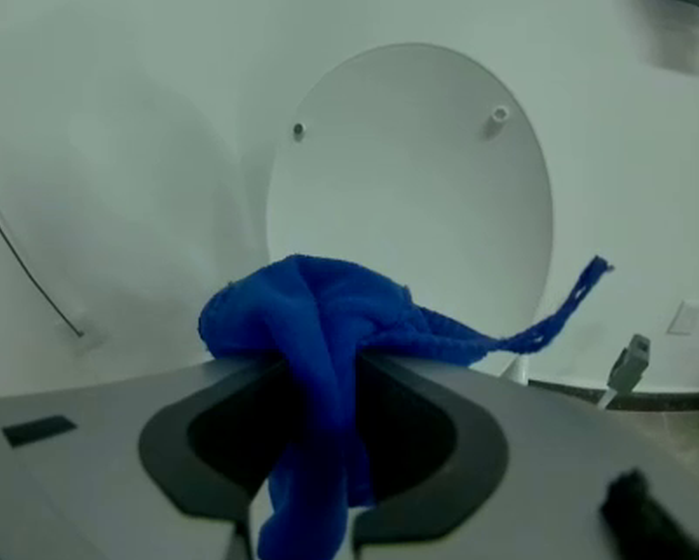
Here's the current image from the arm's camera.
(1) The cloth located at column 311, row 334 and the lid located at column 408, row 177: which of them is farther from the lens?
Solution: the lid
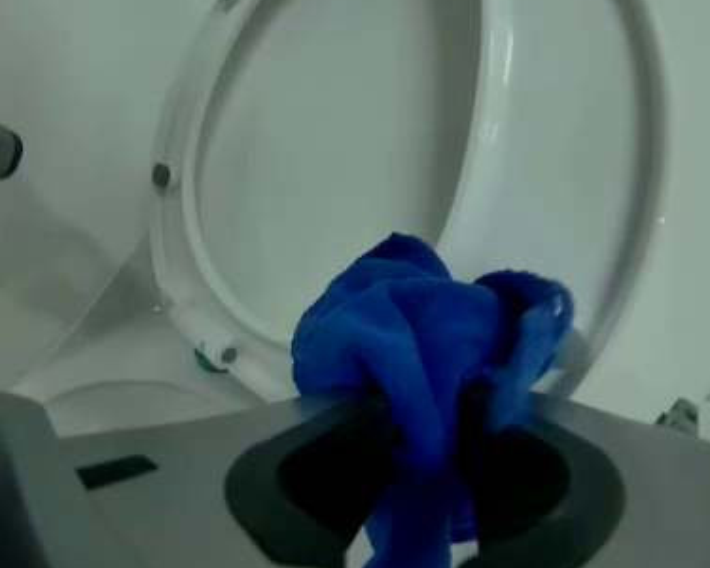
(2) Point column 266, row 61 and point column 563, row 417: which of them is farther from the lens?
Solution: point column 266, row 61
